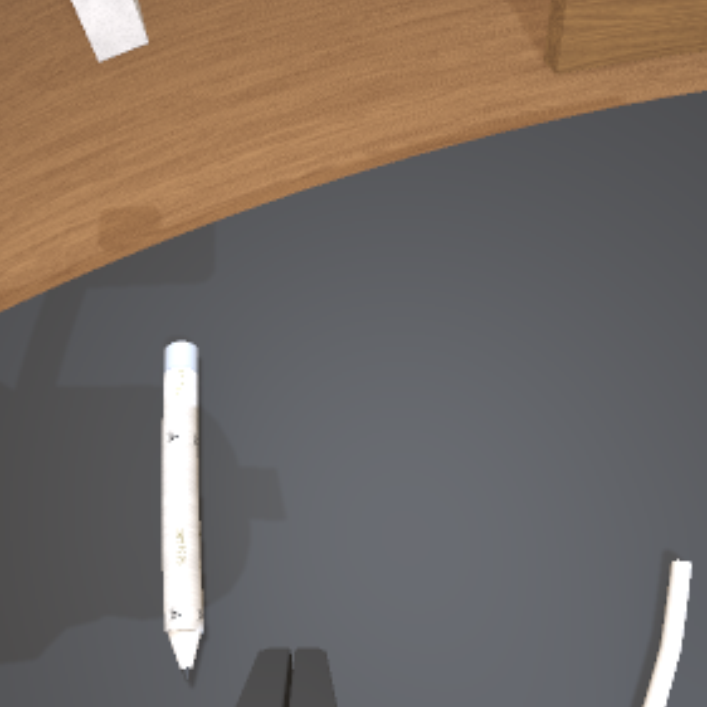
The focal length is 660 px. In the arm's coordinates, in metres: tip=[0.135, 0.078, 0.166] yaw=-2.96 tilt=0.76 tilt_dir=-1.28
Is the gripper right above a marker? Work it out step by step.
Marker: pixel (182, 504)
Going straight down, the gripper lands at: (346, 678)
Offset right in the image ≈ -0.049 m
Offset up in the image ≈ 0.054 m
Image right, in the arm's axes = (cos(yaw), sin(yaw)) = (cos(-2.96), sin(-2.96)) = (-0.984, -0.181)
Image up, in the arm's axes = (-sin(yaw), cos(yaw)) = (0.181, -0.984)
Move = offset right × image right + offset up × image up = -0.049 × (-0.984, -0.181) + 0.054 × (0.181, -0.984) = (0.058, -0.044) m
Goal = tip + move = (0.135, 0.078) + (0.058, -0.044) = (0.193, 0.034) m
Length of the move = √(0.058² + (-0.044)²) = 0.073 m
Lined up (within 0.02 m)? 0.073 ≥ 0.02, so no
